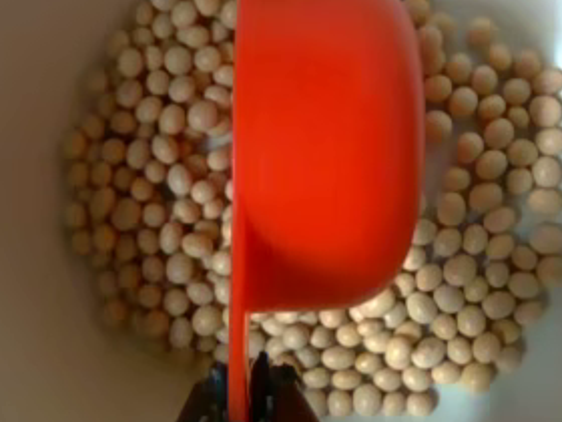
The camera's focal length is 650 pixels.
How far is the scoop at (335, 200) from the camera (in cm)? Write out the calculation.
Actual size ≈ 2.7 cm
Opposite edges: (236, 198), (418, 202)
Apparent size = sqrt((418 - 236)^2 + (202 - 198)^2) = 182 px
Distance from the camera = focal length * actual size / apparent size = 650 * 2.7 / 182 = 9.6 cm
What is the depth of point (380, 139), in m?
0.092
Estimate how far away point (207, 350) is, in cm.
16.1
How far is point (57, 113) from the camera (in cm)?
14.4
